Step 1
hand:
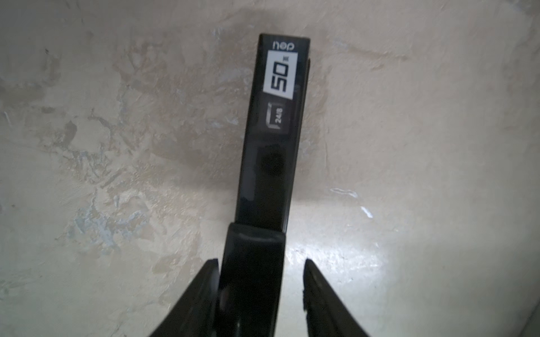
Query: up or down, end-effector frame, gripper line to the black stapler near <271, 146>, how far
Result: Move 2.2 in up.
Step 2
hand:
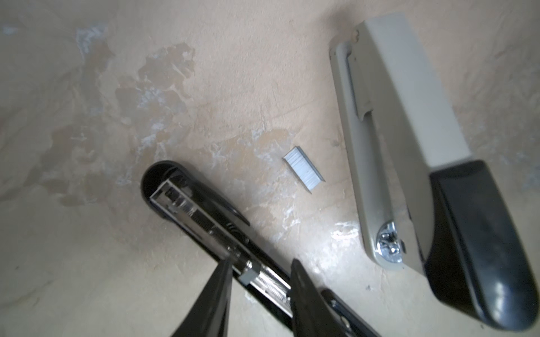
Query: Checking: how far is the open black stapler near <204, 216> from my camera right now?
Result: That's 4.5 in.
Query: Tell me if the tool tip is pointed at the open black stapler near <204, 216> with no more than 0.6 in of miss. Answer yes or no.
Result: no
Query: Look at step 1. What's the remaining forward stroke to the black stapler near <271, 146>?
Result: 0.6 in more.
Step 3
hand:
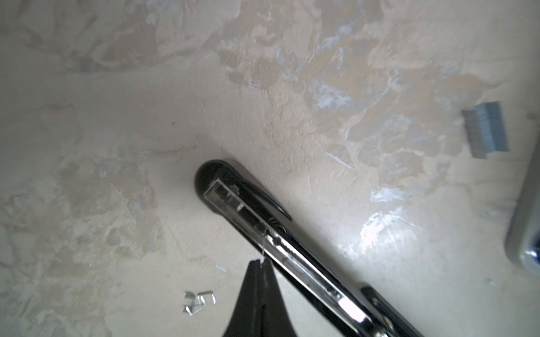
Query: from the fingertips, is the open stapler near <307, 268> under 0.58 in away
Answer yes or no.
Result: no
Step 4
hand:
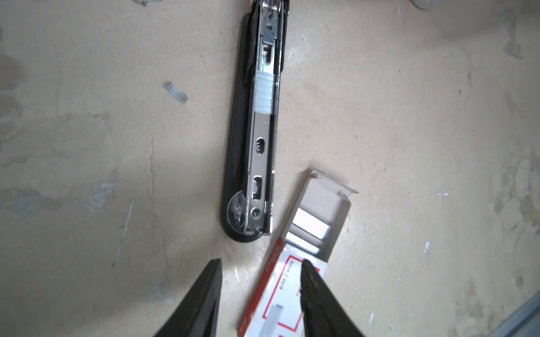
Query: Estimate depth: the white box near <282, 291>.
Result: Close to 5.1 in.
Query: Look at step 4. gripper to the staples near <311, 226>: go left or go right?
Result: Pretty sure it's right.
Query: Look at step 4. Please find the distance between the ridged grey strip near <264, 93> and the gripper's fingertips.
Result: The ridged grey strip near <264, 93> is 3.7 in away.
